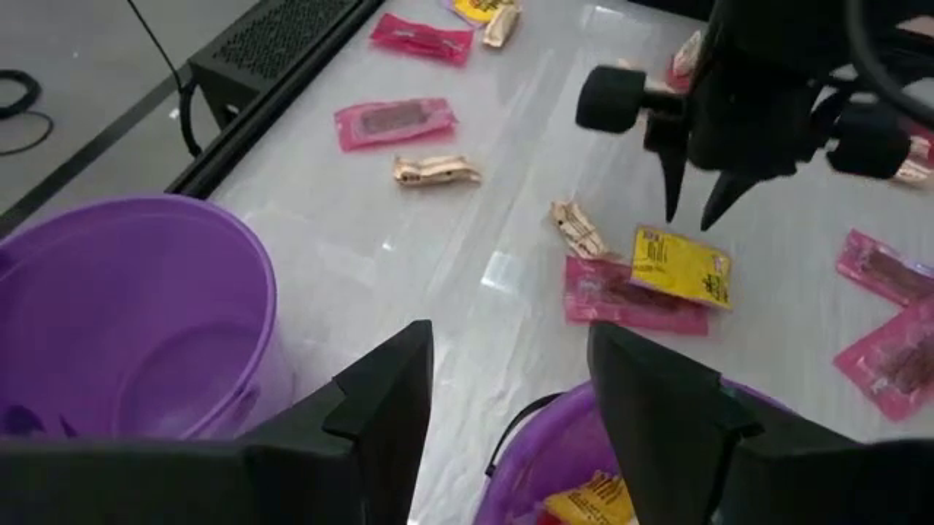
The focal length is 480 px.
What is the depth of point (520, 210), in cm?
41.1
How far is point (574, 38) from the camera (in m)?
0.559
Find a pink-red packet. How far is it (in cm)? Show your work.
Position in the image: (400, 35)
Opposite edges: (373, 29), (469, 49)
Span in the image = sqrt((469 - 373)^2 + (49 - 29)^2) = 98 px
Actual span: about 11.1 cm
Distance = focal length * actual span / span in the image = 480 * 11.1 / 98 = 54.4 cm
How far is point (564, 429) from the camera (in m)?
0.189
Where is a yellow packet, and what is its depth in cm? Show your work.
Position in the image: (679, 267)
Opposite edges: (634, 253), (728, 280)
Span in the image = sqrt((728 - 634)^2 + (280 - 253)^2) = 98 px
Actual span: about 7.7 cm
Distance = focal length * actual span / span in the image = 480 * 7.7 / 98 = 37.7 cm
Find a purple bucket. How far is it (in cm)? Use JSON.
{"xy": [140, 352], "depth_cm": 30.3}
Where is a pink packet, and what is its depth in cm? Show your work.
Position in the image: (601, 296)
Opposite edges: (566, 288), (696, 303)
Span in the image = sqrt((696 - 566)^2 + (303 - 288)^2) = 131 px
Actual span: about 10.4 cm
Distance = focal length * actual span / span in the image = 480 * 10.4 / 131 = 38.1 cm
